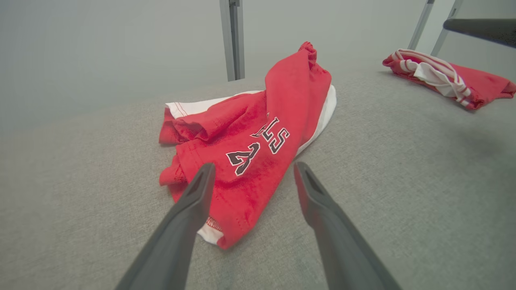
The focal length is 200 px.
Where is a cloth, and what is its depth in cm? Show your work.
Position in the image: (470, 85)
Edges: (443, 95), (453, 64)
Size in the image = √((453 − 443)² + (95 − 64)²) = 33 px
Physical size ≈ 5.1 cm
Depth = focal length × physical size / size in the image = 200 × 5.1 / 33 = 30.9 cm
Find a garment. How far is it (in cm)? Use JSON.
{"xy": [246, 131], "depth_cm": 19.9}
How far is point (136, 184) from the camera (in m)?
0.184
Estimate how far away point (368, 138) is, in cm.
23.5
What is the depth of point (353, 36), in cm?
82.9
